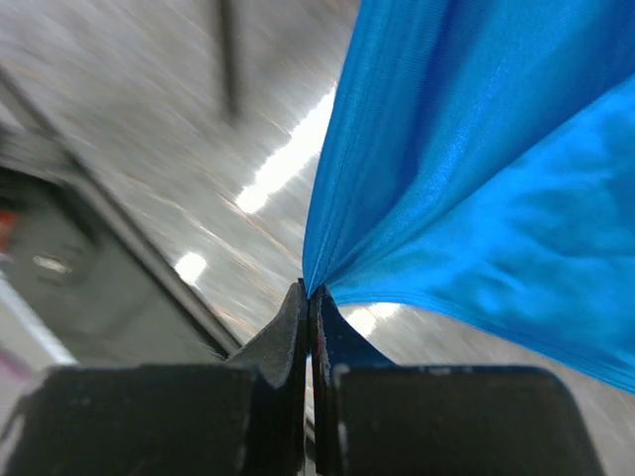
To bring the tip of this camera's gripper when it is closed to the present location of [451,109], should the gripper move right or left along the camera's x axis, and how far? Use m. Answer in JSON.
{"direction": "right", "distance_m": 0.063}

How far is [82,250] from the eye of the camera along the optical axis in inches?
10.93

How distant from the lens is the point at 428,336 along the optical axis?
0.222 m

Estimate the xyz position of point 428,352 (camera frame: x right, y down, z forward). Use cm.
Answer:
(6.5, 6.6, 22.4)

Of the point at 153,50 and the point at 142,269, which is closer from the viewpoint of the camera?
the point at 153,50

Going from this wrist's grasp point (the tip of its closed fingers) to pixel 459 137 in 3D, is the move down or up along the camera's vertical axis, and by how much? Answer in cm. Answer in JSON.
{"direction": "up", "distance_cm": 6.7}

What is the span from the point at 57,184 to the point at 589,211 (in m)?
0.329

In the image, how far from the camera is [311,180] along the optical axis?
0.719 ft

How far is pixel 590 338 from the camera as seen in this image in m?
0.190

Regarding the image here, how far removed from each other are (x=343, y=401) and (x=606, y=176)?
7.60 inches

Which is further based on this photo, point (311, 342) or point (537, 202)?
point (537, 202)

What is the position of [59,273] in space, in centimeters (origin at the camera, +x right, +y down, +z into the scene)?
(-19.3, 2.6, 28.9)

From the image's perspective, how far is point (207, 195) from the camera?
242 millimetres

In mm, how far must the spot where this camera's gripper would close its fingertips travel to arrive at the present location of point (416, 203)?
69

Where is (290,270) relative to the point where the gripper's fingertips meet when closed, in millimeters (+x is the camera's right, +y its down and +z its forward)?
(-14, -2, 89)

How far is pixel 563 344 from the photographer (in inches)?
7.71

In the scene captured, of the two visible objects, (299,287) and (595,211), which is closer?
(299,287)

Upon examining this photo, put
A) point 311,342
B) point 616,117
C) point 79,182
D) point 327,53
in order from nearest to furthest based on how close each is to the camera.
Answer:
point 311,342 → point 616,117 → point 327,53 → point 79,182

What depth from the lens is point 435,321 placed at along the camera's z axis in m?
0.218

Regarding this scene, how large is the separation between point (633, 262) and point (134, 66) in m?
0.288

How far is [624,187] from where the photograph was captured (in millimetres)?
170

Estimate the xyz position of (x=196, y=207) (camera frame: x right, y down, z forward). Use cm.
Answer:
(-7.5, -2.0, 24.6)

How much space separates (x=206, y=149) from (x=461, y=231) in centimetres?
15.3

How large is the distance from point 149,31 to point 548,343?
281 millimetres

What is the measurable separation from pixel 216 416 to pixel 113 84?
10.50 inches

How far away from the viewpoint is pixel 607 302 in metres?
0.183

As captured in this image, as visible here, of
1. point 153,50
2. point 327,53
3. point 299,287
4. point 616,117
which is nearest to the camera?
point 299,287
